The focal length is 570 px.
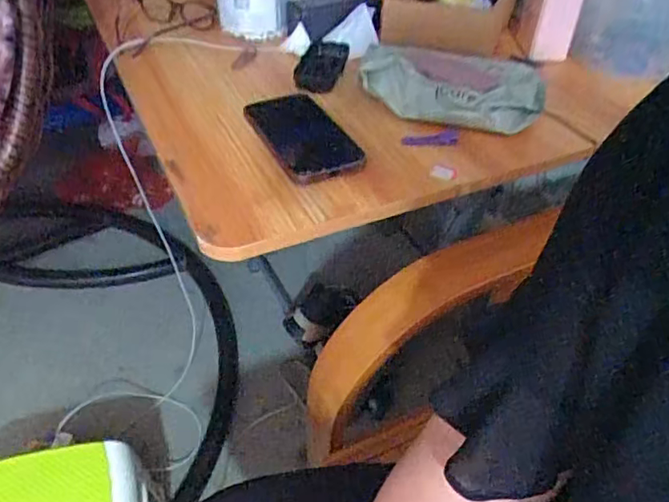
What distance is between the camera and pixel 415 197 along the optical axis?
0.543 m

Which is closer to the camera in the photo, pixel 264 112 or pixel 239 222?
pixel 239 222

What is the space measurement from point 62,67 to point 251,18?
1.013 meters

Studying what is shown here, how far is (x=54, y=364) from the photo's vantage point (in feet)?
4.253

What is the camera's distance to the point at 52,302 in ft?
4.326

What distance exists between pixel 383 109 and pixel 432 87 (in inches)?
2.43

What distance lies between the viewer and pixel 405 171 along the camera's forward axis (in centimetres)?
56.6

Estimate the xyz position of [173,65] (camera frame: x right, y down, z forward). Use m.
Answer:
(-0.213, -0.246, 0.751)

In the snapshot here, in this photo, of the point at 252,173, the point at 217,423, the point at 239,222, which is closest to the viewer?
the point at 239,222

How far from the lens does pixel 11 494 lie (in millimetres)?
782

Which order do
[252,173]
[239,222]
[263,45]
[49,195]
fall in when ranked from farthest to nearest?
[49,195]
[263,45]
[252,173]
[239,222]

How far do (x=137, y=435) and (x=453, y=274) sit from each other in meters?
0.753

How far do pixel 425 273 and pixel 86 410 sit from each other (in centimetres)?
75.8

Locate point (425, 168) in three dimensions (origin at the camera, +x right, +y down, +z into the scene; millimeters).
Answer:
(90, -82, 569)

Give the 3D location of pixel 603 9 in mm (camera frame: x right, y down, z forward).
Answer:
(342, -307, 735)

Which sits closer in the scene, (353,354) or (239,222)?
(239,222)

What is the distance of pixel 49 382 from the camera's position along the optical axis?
4.207ft

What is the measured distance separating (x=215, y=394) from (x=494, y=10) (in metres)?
0.844

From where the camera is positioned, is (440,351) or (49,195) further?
(49,195)

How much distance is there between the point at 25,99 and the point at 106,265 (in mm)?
917

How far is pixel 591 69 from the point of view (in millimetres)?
706

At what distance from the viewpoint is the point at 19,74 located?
2.050ft

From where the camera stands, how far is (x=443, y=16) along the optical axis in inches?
29.42
